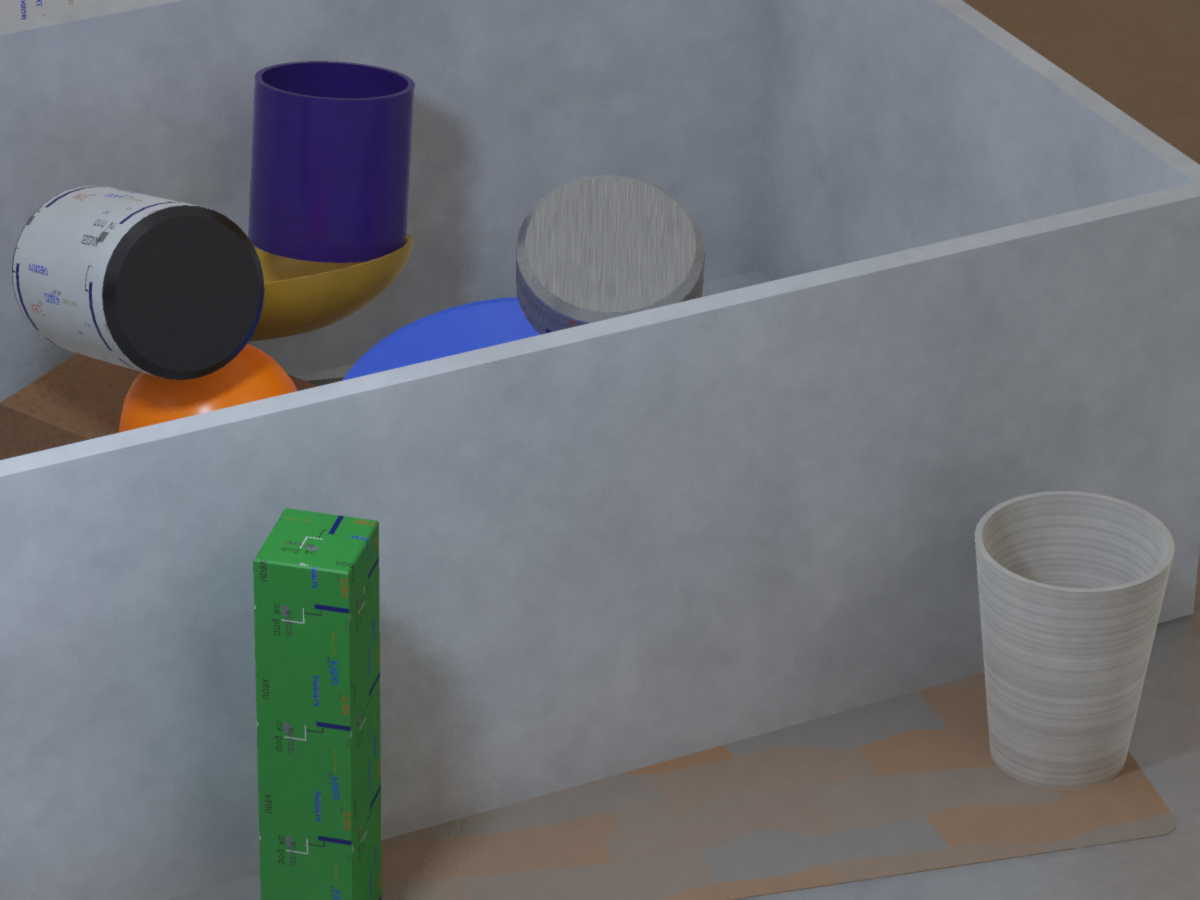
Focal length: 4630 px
When point <611, 724> and point <487, 205> are compared by camera distance, the farther is point <487, 205>.
The distance between the lens and the cup at <1067, 630> is 1.97 m.
The distance from the camera to the can at <606, 253> comes out to 2.08 m.
Along the camera's viewing axis, the mug at <330, 161> is 2.13 m out.
As for point <951, 37> and point <584, 358>, the farther away is point <951, 37>.
Measured point to point, the mug at <330, 161> and point <62, 104> are 0.15 m apart.
